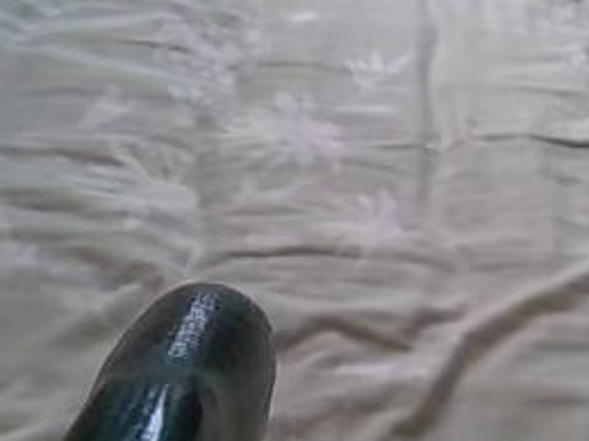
What is the true 3D distance from pixel <371, 7> to pixel <483, 162>?
8.9 inches.

Check: pixel <69, 57> nearer than 20 inches to camera? Reply YES or NO.
NO.

Now find how far pixel <480, 305> is from pixel <42, 403>.
8.7 inches.

Which would the camera see as farther away: pixel <371, 7> or pixel <483, 162>?
Pixel <371, 7>.

